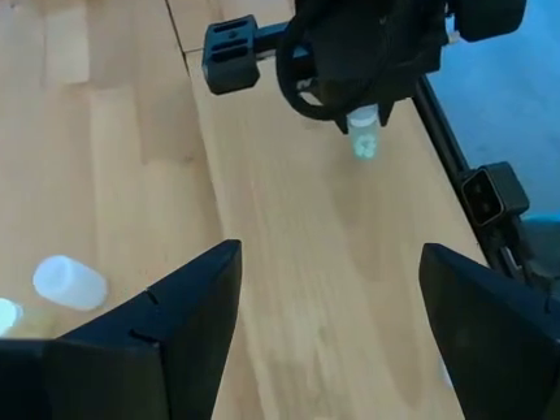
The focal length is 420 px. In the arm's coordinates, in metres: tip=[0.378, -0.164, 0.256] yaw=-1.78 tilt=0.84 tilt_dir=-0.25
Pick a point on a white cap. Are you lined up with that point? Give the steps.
White cap: pixel (0, 314)
Spot straight below the gripper: (297, 359)
Gap right in the picture ~ -0.208 m
Gap up in the picture ~ 0.026 m
Picture right, in the arm's axes = (cos(yaw), sin(yaw)) = (cos(-1.78), sin(-1.78)) = (-0.208, -0.978)
Picture up, in the arm's axes = (-sin(yaw), cos(yaw)) = (0.978, -0.208)
Move = gap right * picture right + gap up * picture up = -0.208 * (-0.208, -0.978) + 0.026 * (0.978, -0.208) = (0.069, 0.198) m
New position = tip + move = (0.378, -0.164) + (0.069, 0.198) = (0.447, 0.034) m
Distance to move = sqrt(0.069**2 + 0.198**2) = 0.210 m
Lined up (within 0.02 m)? 0.210 >= 0.02, so no
